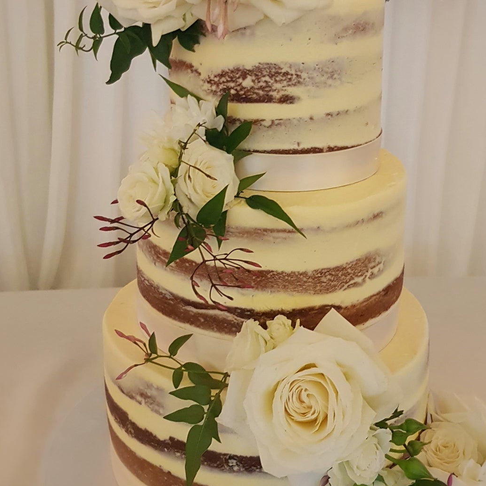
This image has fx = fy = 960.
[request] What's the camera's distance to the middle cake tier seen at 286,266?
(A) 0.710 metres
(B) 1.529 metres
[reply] (A) 0.710 metres
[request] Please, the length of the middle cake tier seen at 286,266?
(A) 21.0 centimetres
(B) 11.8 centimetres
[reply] (A) 21.0 centimetres
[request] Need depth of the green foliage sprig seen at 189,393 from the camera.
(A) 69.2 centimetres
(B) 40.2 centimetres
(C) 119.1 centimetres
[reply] (A) 69.2 centimetres
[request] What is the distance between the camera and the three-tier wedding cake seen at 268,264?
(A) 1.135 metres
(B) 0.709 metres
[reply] (B) 0.709 metres
